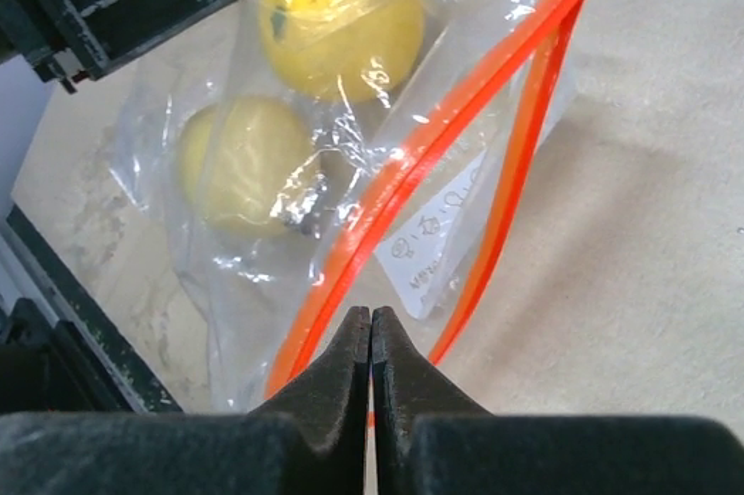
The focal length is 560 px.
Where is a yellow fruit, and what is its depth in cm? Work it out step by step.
Pixel: (340, 21)
Opposite edges: (261, 9), (423, 27)
Size in pixels = √((423 − 261)² + (27 − 9)²) = 163 px
Actual size ≈ 7.9 cm
Distance from the camera = focal length × actual size ÷ size in pixels = 560 × 7.9 ÷ 163 = 27.1 cm
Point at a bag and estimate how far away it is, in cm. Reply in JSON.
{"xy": [340, 168], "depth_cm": 28.9}
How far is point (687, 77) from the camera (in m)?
0.217
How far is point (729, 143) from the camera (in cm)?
20.4
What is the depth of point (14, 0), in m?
0.201
